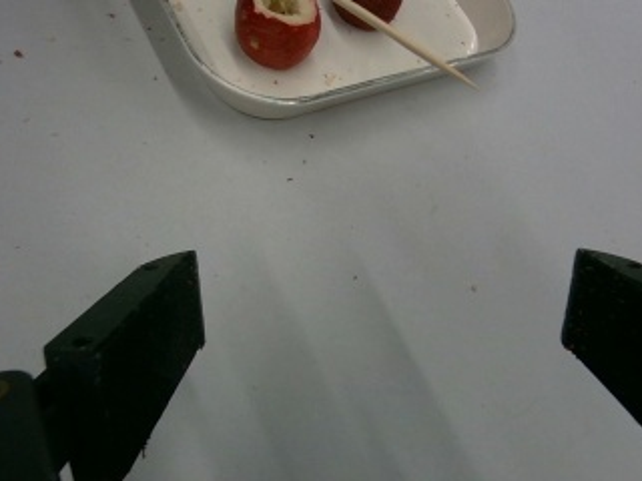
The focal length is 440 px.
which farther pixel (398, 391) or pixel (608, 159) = pixel (608, 159)
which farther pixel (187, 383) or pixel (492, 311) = pixel (492, 311)
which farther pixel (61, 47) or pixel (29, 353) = pixel (61, 47)
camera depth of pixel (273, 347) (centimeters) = 13.0
